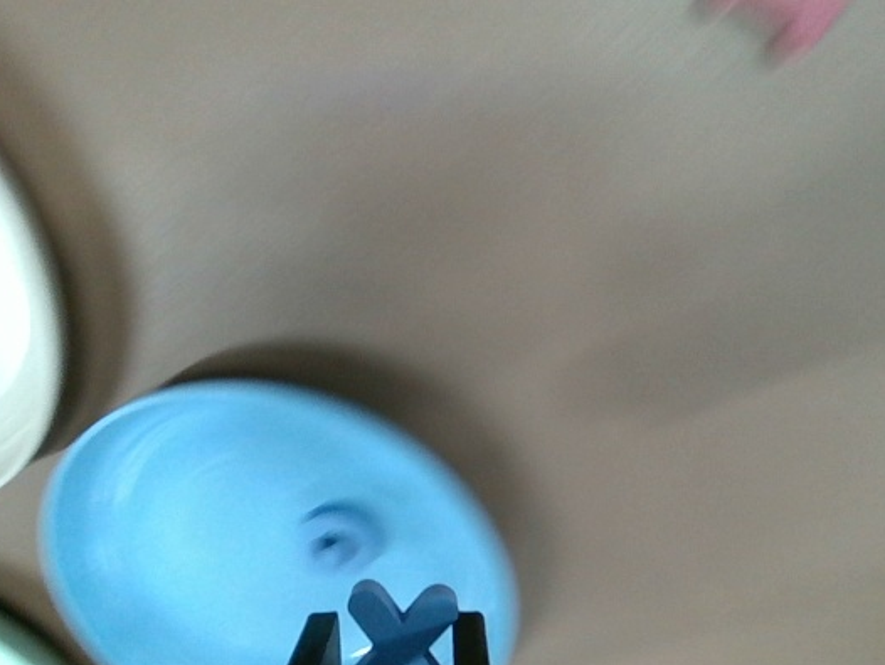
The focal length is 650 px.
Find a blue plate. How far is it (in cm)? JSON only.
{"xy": [219, 512], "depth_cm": 27.0}
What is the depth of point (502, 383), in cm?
23.6
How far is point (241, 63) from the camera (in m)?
0.199
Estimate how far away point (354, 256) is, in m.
0.222
